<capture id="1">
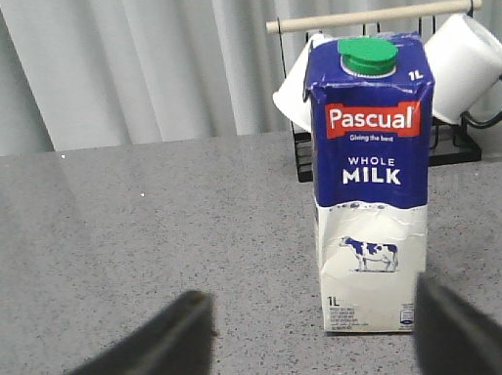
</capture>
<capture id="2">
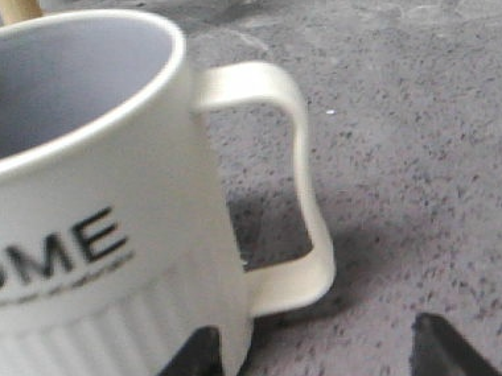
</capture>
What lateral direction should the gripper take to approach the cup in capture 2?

left

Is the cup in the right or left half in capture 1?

right

